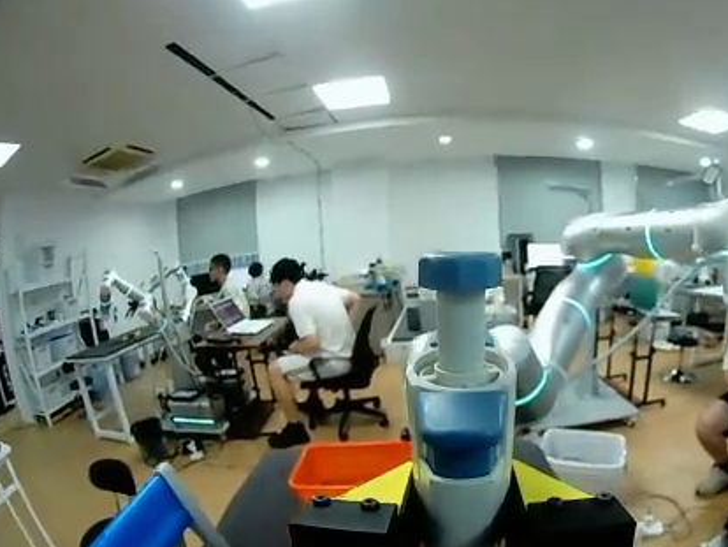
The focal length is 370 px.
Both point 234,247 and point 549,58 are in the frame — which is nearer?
point 549,58

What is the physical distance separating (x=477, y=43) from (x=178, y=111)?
2455 mm

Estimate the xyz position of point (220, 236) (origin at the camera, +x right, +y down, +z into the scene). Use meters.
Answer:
(-2.443, -0.668, 5.985)

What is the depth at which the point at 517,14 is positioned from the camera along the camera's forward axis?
1.746 m

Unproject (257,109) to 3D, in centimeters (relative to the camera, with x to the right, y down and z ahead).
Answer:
(-106.2, -152.1, 317.3)

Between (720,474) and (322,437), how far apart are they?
2.488 meters

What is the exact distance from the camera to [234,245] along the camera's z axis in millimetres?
5948

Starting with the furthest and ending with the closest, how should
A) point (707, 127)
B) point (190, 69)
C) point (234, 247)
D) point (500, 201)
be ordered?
point (234, 247) > point (500, 201) > point (707, 127) > point (190, 69)

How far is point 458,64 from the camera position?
2.544 m

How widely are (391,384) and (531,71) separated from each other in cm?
301.3

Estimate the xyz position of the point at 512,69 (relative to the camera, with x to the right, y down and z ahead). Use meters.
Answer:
(1.070, -1.709, 2.545)

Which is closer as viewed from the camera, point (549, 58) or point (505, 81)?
point (549, 58)

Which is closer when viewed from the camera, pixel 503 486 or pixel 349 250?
pixel 503 486

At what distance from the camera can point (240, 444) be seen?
7.939ft

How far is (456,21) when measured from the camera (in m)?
1.924

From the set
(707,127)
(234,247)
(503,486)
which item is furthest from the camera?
(234,247)

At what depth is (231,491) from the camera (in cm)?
184.0

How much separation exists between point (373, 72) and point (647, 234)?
2.707 m

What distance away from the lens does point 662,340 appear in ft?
10.181

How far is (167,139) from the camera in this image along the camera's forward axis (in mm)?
3376

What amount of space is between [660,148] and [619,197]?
1.316 m

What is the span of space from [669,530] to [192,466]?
278.2 centimetres

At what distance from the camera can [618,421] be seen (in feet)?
6.391
